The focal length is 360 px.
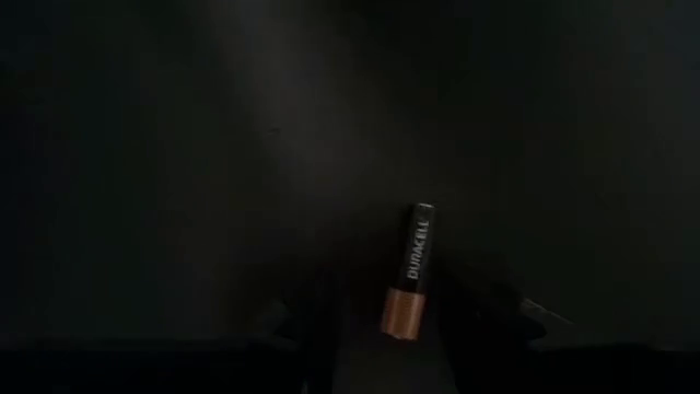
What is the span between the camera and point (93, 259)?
0.152 m

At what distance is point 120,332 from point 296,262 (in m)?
0.081

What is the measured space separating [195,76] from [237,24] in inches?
1.17

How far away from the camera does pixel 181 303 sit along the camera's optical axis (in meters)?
0.149

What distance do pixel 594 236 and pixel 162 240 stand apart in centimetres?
17.9

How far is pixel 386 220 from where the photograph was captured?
14.8cm

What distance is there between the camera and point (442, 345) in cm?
14.2

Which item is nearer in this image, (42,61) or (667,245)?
(667,245)

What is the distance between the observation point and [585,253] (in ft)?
0.468

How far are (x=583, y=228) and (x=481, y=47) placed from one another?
0.086m

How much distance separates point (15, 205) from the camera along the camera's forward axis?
0.512 feet

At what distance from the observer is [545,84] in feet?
0.489

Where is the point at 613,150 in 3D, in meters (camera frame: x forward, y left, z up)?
(0.145, -0.107, 0.020)

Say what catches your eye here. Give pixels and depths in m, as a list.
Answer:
- copper-ended battery [408, 286]: 0.139 m

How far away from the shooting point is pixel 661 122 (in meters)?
0.145

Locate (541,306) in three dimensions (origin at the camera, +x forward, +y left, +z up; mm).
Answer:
(67, -35, -20)
